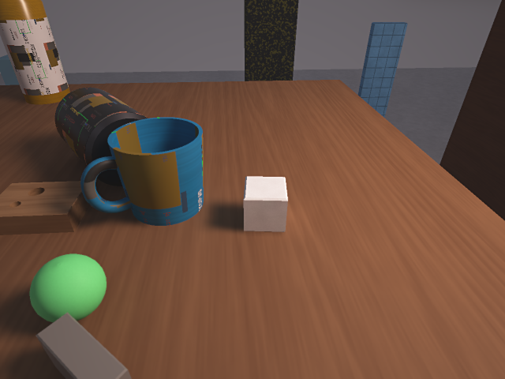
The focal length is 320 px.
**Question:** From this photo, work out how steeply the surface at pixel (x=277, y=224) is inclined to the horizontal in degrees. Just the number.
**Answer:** 90

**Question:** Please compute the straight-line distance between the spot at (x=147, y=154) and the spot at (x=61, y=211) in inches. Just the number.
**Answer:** 3.6

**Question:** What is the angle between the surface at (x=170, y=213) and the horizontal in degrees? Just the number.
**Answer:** 85

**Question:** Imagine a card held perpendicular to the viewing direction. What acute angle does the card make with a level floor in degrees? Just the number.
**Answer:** 56

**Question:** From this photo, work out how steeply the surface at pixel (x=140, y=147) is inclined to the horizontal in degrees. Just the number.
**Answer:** 86

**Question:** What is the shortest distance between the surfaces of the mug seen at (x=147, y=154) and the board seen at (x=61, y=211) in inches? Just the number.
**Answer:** 0.9

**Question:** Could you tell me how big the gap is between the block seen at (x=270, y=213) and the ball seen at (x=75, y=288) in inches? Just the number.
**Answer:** 4.2

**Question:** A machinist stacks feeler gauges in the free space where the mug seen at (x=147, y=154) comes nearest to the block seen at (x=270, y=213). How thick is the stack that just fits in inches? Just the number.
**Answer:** 1.5

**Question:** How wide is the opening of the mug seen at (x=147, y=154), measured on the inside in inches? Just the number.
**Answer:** 2.7

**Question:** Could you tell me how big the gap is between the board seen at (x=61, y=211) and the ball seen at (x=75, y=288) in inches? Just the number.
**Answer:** 2.4

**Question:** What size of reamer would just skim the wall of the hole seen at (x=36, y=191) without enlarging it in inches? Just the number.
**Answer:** 0.5

